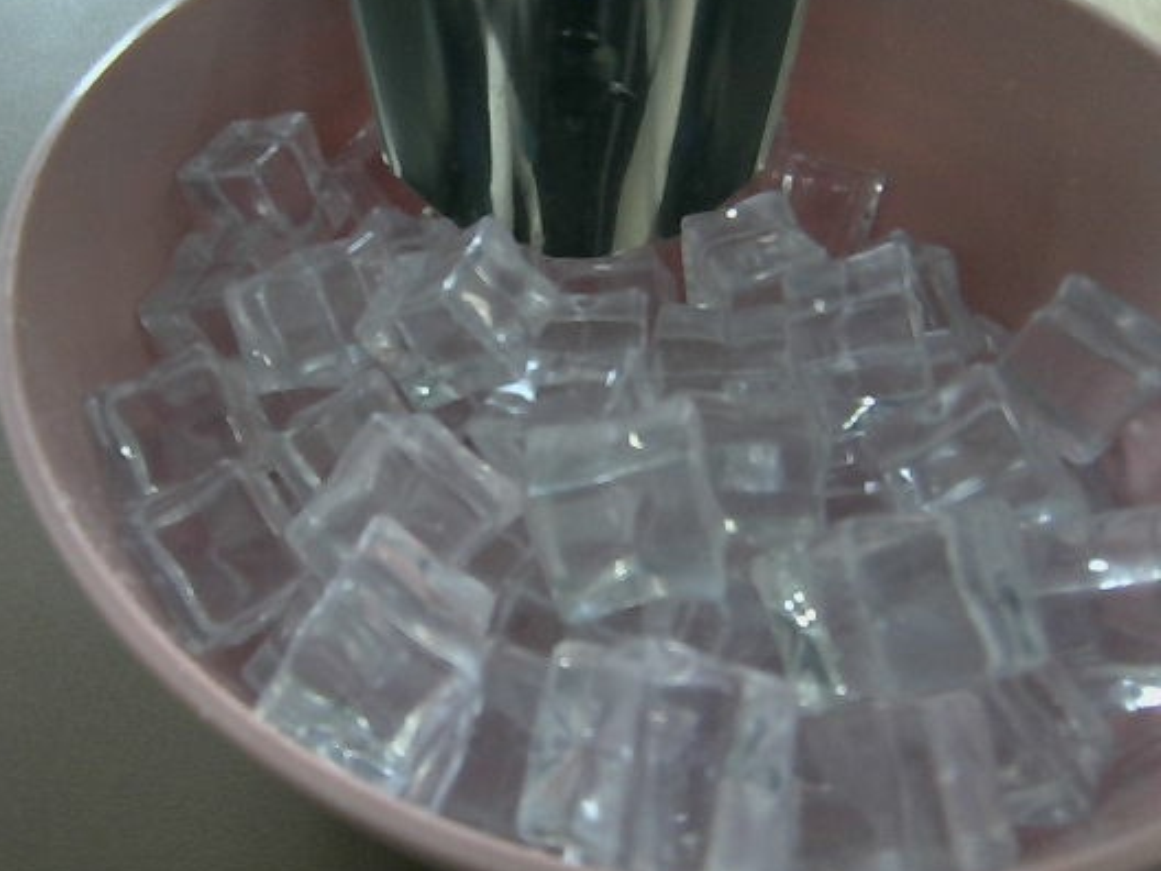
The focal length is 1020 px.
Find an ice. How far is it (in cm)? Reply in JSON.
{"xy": [377, 682], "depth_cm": 12.7}
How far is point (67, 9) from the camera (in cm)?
36.6
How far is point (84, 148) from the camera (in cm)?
17.3
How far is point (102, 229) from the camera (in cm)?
17.8
